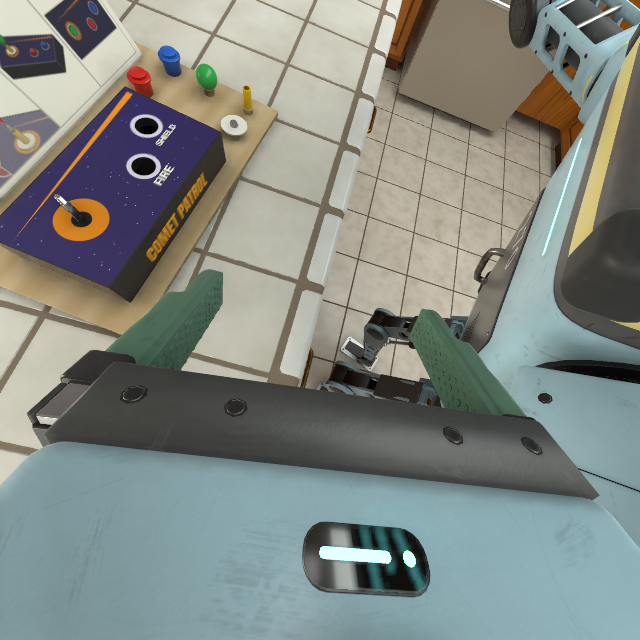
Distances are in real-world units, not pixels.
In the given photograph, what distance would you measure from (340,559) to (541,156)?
3.013 m

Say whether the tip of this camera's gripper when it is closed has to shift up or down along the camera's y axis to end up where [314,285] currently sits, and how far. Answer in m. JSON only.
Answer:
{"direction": "up", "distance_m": 0.049}

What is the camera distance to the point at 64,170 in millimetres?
343

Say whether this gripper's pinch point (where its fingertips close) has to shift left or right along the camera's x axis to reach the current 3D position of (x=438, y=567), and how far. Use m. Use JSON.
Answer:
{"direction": "right", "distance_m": 0.016}

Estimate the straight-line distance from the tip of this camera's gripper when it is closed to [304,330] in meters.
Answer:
0.264

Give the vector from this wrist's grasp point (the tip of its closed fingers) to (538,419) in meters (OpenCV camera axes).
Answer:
(0.131, 0.068, 0.010)

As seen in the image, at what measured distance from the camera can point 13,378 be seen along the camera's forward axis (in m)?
0.329

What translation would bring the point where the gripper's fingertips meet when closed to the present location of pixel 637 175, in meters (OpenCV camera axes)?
(0.180, -0.074, 0.000)

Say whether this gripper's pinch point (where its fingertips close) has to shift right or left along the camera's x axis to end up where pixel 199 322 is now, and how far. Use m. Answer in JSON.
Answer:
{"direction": "left", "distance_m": 0.054}

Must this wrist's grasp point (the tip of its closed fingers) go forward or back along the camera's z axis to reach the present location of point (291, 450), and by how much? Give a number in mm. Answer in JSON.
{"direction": "back", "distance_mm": 100}

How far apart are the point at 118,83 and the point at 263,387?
0.663 meters

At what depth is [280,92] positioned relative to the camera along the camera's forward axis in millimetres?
533

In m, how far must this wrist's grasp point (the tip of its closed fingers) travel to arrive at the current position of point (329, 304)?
1.289

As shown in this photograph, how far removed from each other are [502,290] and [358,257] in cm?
126.1

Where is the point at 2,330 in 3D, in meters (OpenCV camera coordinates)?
(-0.402, 0.013, 0.340)

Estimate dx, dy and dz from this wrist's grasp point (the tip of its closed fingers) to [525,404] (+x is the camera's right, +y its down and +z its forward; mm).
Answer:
(130, 62, 19)

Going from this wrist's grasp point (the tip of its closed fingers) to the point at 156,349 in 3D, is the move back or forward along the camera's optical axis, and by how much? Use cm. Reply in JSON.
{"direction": "back", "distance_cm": 6.7}

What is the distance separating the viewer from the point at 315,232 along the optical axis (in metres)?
0.466

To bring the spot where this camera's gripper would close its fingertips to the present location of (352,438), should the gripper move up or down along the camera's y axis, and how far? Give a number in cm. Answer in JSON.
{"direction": "down", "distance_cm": 3.3}

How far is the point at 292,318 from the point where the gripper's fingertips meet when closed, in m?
0.268
